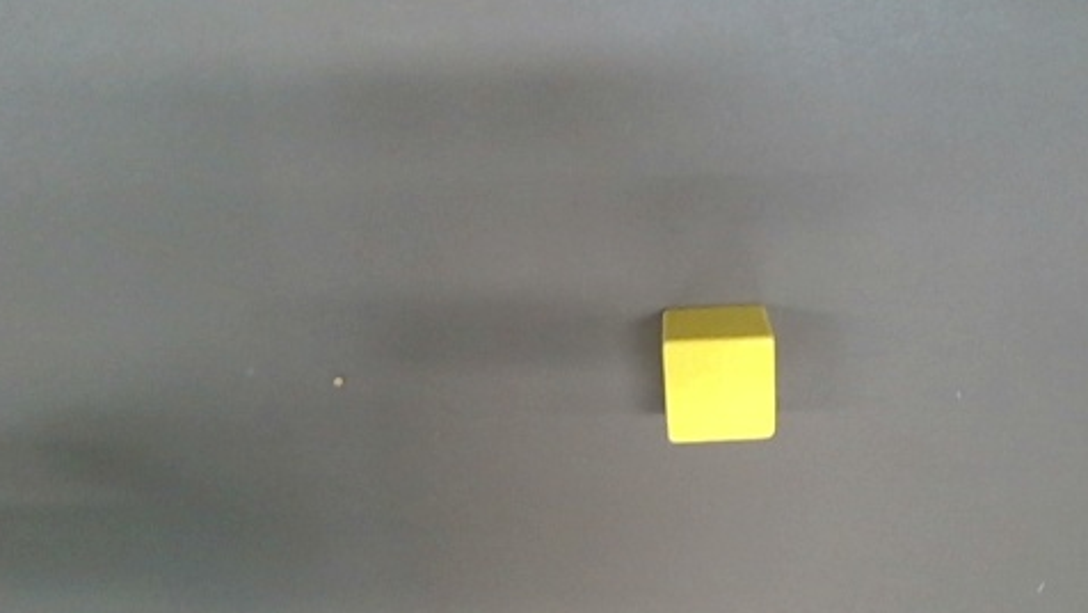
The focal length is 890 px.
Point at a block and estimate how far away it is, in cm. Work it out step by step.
Pixel: (718, 376)
Endpoints: (716, 307), (722, 442)
Apparent span = √((722 - 716)² + (442 - 307)²) = 135 px
Actual span ≈ 6.4 cm
Depth = focal length · actual span / apparent span = 890 · 6.4 / 135 = 42.2 cm
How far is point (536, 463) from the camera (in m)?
0.464
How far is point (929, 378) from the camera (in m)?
0.444
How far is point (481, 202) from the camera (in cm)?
41.8
